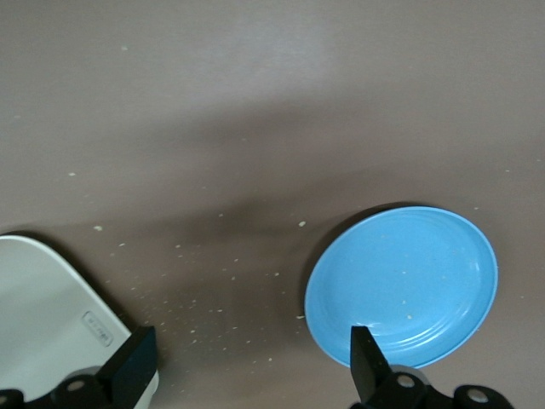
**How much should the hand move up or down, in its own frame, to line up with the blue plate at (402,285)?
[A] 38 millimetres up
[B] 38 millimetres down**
[B]

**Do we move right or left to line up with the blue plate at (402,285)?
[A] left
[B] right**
[B]

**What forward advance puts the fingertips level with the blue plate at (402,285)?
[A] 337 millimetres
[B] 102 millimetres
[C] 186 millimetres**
[C]

